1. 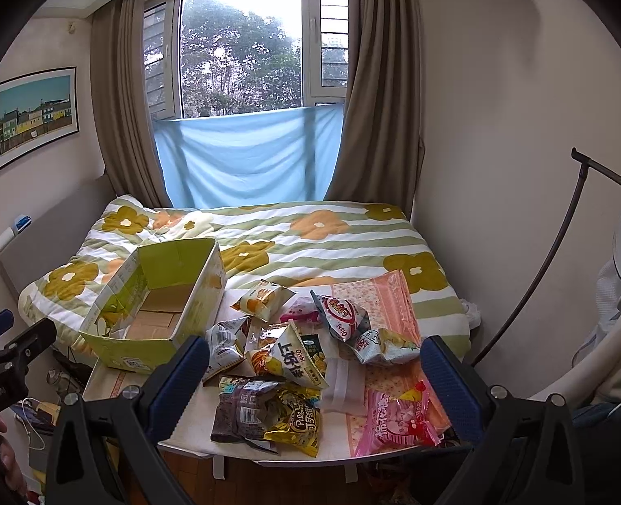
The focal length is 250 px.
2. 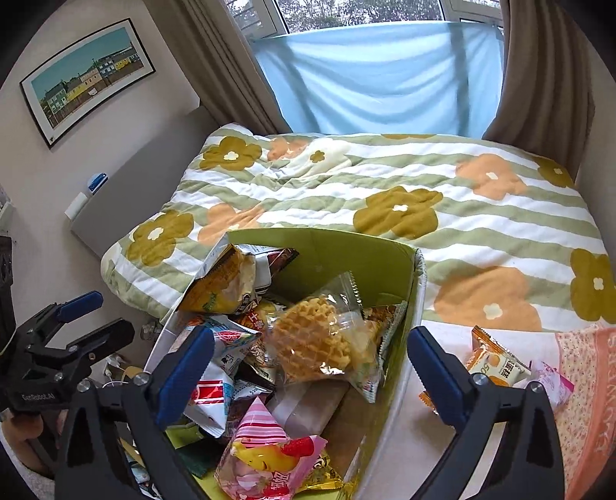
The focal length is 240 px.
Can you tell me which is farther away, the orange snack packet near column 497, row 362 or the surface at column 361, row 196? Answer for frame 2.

The surface at column 361, row 196.

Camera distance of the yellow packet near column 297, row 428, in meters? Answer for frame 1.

0.277 metres.

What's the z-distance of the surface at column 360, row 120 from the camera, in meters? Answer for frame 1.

1.316 metres.

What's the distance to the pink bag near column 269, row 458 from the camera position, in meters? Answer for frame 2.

0.125 metres.

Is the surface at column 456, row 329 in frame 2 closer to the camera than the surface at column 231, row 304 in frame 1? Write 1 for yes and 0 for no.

1

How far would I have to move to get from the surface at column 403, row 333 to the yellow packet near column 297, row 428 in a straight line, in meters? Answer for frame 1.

0.273 metres.

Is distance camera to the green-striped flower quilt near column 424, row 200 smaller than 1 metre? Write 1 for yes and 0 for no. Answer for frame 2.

1

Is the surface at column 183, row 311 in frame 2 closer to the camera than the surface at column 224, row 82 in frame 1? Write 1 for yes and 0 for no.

1

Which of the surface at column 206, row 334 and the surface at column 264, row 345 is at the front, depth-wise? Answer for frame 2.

The surface at column 206, row 334.

